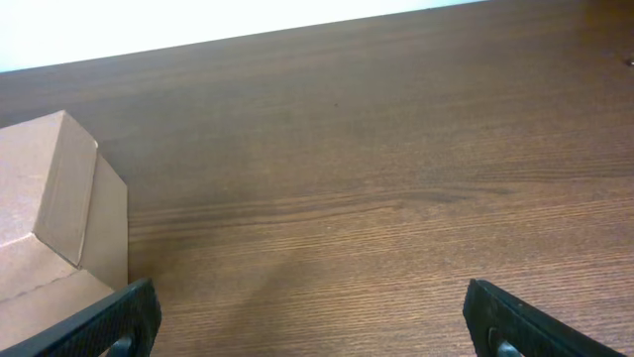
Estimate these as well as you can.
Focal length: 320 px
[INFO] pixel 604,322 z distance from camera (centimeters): 21
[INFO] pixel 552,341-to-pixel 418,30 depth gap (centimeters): 45
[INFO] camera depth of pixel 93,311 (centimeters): 7
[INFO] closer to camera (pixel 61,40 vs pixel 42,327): pixel 42,327
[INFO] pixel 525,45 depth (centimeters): 45
